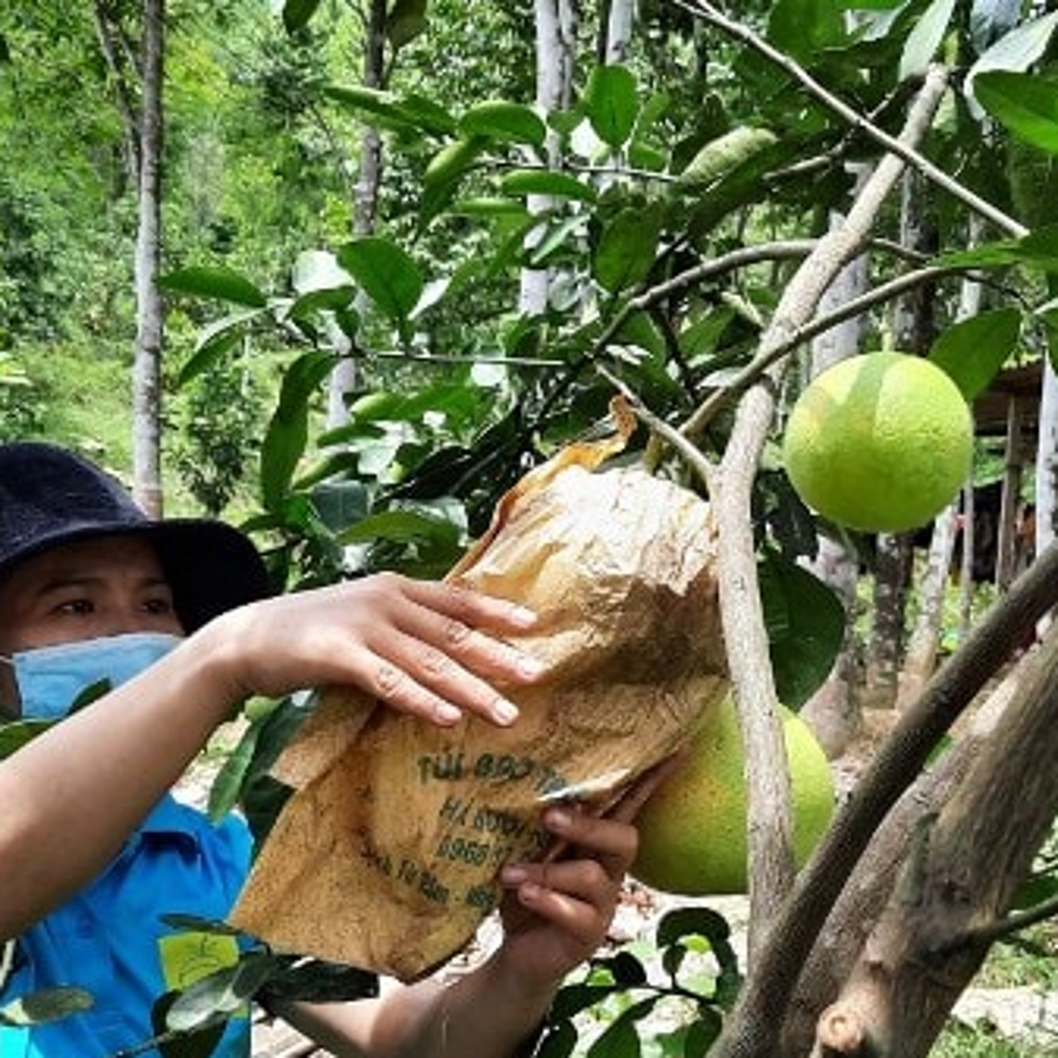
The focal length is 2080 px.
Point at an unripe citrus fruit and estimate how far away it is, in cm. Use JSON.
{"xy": [717, 808], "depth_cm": 95.3}
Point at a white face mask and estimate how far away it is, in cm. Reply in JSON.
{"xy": [80, 670], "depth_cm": 132.0}
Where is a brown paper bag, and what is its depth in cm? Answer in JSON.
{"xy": [475, 780], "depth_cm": 86.2}
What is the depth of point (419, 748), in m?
0.865
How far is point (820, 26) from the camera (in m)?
1.212
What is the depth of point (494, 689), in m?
0.849
